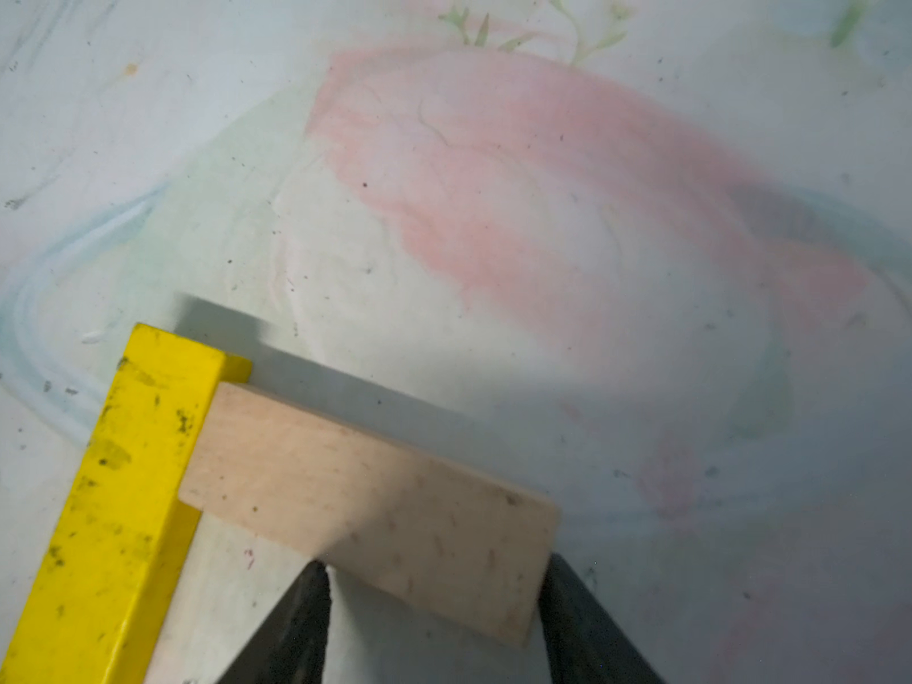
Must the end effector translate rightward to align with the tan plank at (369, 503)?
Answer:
no
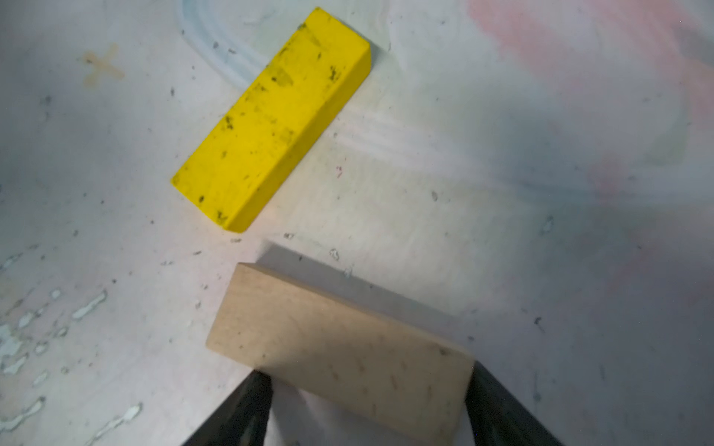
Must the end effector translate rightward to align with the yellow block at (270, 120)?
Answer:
no
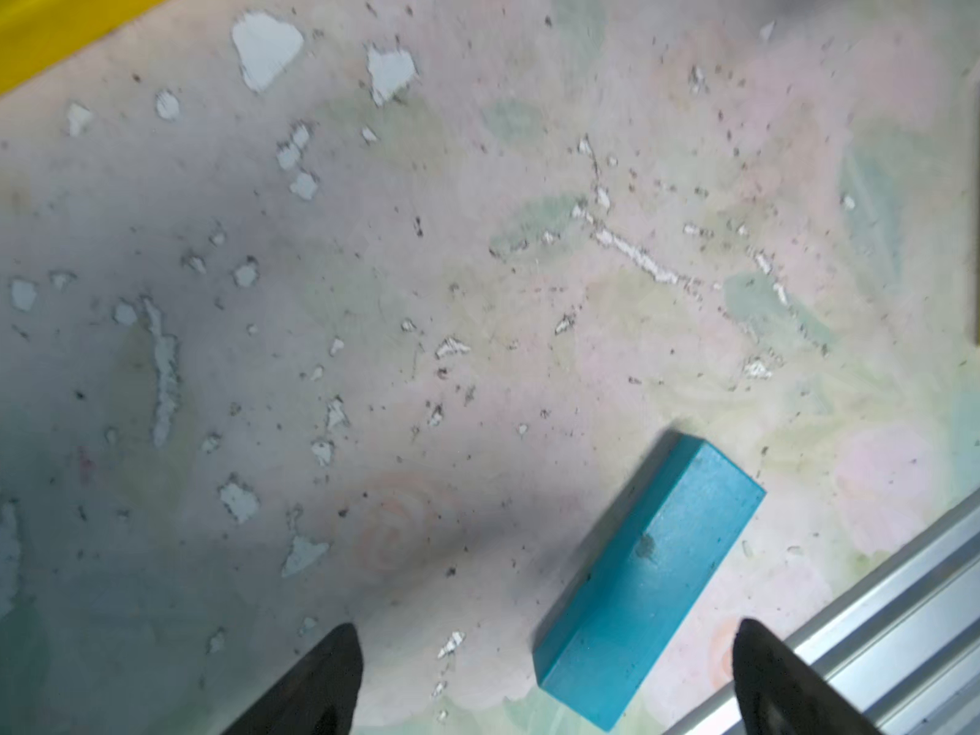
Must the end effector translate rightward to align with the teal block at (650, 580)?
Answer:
yes
